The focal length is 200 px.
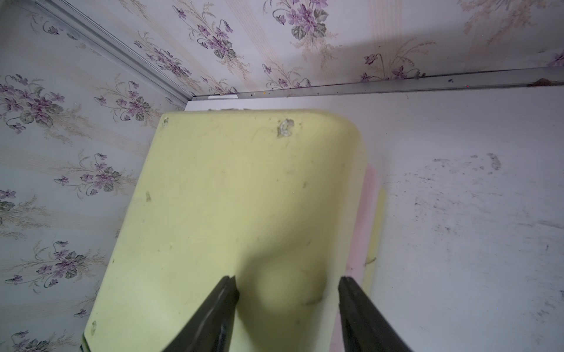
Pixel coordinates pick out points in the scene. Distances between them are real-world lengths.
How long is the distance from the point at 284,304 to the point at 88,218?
28.17 inches

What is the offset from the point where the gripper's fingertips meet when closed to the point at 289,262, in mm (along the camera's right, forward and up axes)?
(2, -7, 14)

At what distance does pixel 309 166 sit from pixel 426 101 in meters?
0.295

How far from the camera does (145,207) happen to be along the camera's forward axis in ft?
0.532

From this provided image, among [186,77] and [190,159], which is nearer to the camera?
[190,159]

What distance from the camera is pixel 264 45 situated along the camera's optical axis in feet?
1.227

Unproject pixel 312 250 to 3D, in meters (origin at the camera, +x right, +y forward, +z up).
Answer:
(0.013, 0.087, -0.031)

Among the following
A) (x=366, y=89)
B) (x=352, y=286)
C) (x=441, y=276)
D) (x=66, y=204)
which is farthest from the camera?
(x=66, y=204)

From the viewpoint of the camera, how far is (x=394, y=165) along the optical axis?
0.287 meters

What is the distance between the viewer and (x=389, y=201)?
0.912ft

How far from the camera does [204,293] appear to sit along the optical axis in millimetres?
107

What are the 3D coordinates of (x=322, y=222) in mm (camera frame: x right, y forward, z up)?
(18, 88, -20)

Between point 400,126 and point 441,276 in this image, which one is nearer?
point 441,276

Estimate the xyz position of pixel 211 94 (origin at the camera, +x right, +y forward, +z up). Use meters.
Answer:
(-0.222, 0.615, 0.235)

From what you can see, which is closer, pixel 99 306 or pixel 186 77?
pixel 99 306

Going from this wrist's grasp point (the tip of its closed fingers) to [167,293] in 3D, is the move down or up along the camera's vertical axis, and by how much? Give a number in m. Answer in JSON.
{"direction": "down", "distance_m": 0.018}

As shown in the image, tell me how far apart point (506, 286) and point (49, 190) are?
33.63 inches

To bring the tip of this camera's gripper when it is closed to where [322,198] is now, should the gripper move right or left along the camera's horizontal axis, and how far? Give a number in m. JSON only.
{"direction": "right", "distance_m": 0.017}

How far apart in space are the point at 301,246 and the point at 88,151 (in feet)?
2.279

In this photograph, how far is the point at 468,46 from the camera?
0.260 m

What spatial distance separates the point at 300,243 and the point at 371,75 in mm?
359

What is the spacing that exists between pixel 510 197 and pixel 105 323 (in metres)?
0.405

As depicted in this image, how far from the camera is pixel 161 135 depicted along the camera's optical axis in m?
0.178

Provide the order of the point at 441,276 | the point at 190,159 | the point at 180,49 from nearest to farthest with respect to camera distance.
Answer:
the point at 190,159, the point at 441,276, the point at 180,49

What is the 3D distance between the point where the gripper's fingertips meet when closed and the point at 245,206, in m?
0.043

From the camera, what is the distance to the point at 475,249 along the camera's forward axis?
0.729 feet

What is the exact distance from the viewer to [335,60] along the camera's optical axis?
1.146ft
